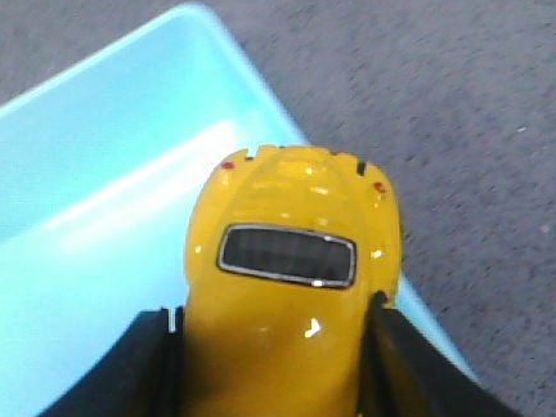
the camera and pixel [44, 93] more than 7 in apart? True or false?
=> True
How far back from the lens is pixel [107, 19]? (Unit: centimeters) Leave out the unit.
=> 41.7
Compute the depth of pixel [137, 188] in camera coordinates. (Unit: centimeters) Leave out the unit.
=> 37.1
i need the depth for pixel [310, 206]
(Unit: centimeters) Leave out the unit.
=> 12.6
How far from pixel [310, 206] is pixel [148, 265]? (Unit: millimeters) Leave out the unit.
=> 247
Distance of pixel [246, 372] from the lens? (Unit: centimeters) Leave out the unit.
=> 11.5
